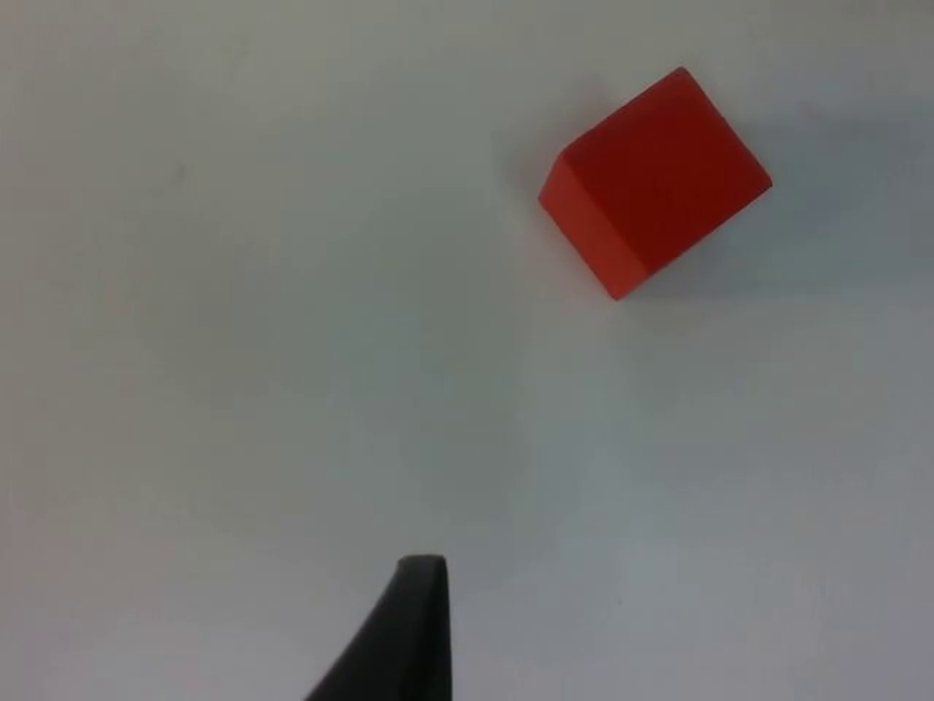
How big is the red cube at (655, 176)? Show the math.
Real span ≈ 6.4 cm
Edges: (571, 241), (727, 122)
Span in pixels = √((727 - 571)² + (241 - 122)²) = 196 px
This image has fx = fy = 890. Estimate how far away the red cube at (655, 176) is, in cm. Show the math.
Depth = focal length · real span / span in pixels = 890 · 6.4 / 196 = 29.1 cm
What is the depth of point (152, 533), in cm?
30.3
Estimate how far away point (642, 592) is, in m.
0.311
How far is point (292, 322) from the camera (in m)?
0.315
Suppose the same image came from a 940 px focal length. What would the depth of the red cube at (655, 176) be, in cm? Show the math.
Depth = focal length · real span / span in pixels = 940 · 6.4 / 196 = 30.7 cm
